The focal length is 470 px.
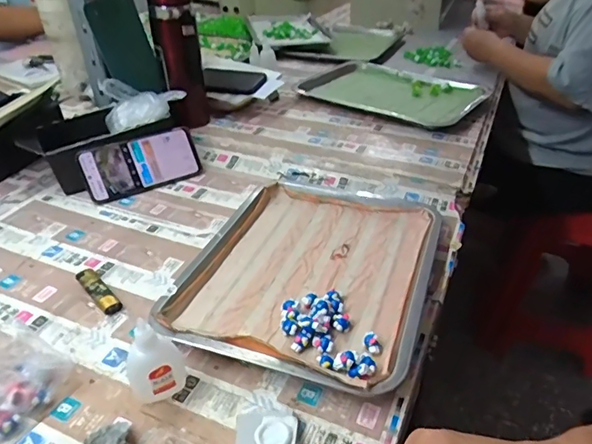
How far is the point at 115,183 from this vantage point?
0.686 m

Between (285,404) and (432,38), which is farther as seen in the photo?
(432,38)

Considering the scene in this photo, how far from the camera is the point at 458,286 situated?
126.3 centimetres

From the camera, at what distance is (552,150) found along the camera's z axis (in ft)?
2.968

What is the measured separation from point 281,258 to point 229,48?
0.770 m

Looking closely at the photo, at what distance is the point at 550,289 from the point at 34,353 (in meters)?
1.171

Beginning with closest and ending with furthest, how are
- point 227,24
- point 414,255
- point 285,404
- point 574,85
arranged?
point 285,404 < point 414,255 < point 574,85 < point 227,24

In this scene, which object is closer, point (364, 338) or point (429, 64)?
point (364, 338)

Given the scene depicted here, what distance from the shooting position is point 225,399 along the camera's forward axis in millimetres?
422

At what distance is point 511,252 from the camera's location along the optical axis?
3.702 ft

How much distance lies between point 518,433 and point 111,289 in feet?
3.119

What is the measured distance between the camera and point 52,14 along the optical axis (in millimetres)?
873

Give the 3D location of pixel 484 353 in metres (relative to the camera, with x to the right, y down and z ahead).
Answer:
(0.530, 0.372, 1.280)

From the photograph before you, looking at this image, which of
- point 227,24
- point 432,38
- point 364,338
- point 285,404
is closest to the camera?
point 285,404

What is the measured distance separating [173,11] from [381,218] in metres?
0.440

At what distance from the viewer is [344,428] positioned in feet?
1.290

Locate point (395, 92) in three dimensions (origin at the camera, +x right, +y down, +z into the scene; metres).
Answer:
(0.198, -0.258, 0.913)

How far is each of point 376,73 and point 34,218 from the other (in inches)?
25.83

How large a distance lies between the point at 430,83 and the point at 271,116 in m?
0.325

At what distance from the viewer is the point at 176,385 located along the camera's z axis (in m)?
0.425

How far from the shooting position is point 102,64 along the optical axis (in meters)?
0.729

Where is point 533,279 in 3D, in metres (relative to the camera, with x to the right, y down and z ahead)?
(0.618, 0.150, 1.175)

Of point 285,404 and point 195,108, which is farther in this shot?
point 195,108
